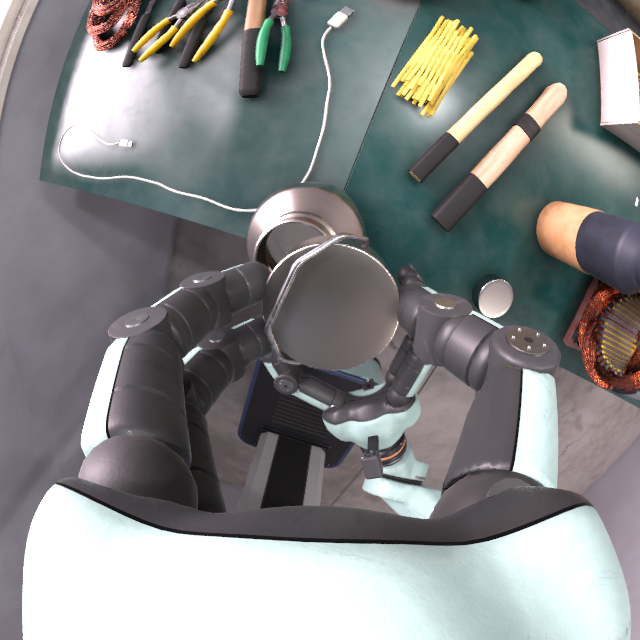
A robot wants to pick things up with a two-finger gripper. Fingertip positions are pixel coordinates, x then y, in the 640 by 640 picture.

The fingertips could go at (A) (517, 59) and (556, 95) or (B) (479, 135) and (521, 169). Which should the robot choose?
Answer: B

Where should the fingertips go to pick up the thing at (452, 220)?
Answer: [[494, 131], [519, 161]]

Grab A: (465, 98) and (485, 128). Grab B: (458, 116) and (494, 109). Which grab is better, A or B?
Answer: A

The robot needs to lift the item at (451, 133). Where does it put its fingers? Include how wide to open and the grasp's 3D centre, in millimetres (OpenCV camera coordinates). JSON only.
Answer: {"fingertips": [[470, 94], [494, 120]], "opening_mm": 41, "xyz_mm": [184, -241, 247]}

